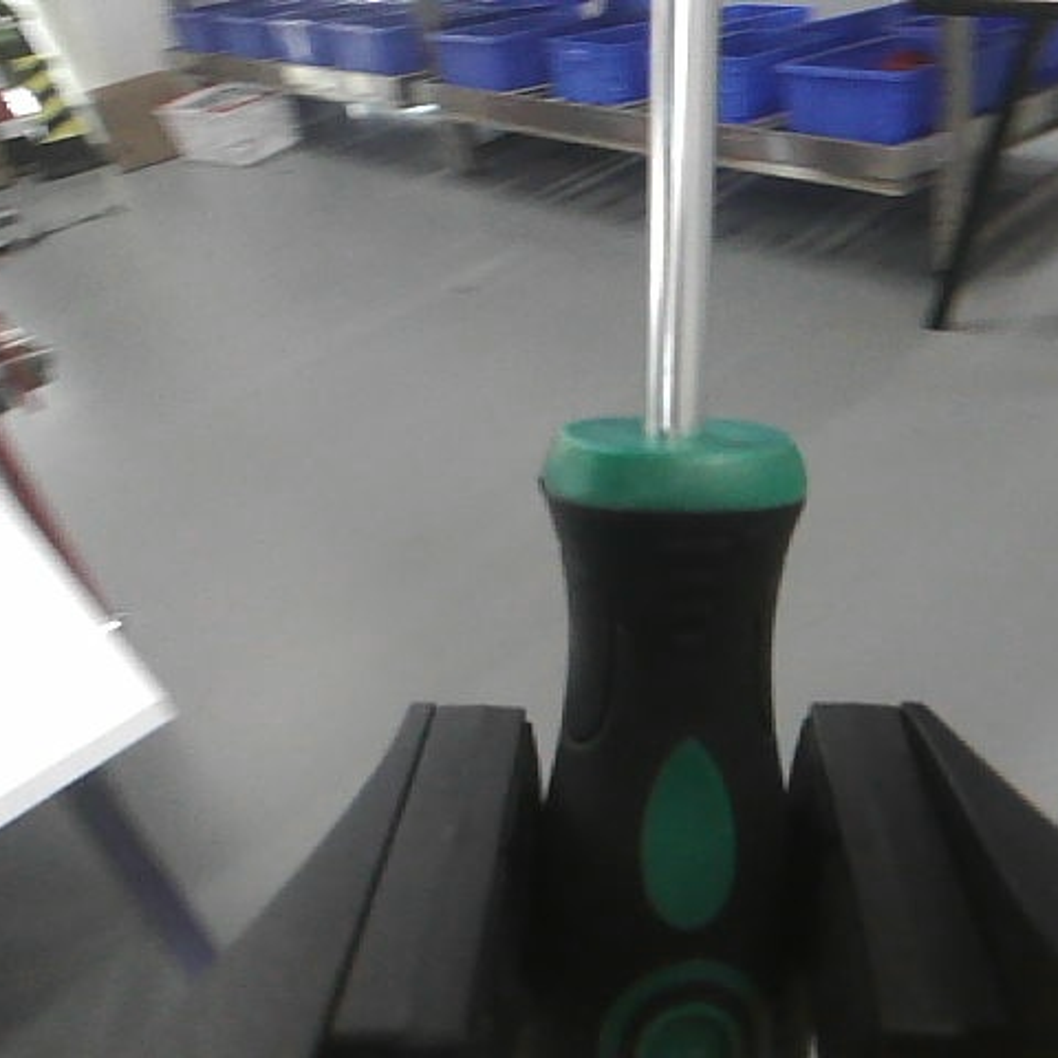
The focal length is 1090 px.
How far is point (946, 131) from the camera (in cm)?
241.1
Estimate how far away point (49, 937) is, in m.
1.522
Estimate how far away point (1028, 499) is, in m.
1.914
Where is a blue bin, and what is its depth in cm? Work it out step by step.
Position in the image: (838, 93)
Edge pixels: (787, 113), (942, 79)
Span in the image = sqrt((942 - 787)**2 + (113 - 79)**2) = 159 px
Actual span ~ 35.7 cm
Depth = focal length * actual span / span in the image = 1090 * 35.7 / 159 = 244.7 cm
